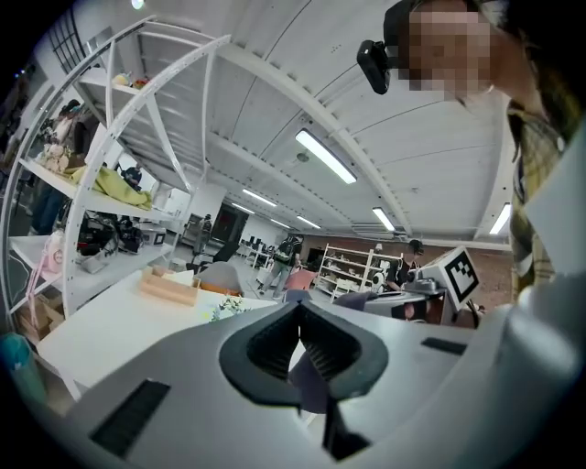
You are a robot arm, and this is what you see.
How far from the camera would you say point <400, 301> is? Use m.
about 0.14m

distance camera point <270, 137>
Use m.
about 2.21m

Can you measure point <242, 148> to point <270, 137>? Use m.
about 0.87m

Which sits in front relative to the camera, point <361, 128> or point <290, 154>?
point <361, 128>

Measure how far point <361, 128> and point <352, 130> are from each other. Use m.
about 0.12m

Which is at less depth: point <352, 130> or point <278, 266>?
point <352, 130>

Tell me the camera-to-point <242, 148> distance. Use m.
about 2.67m

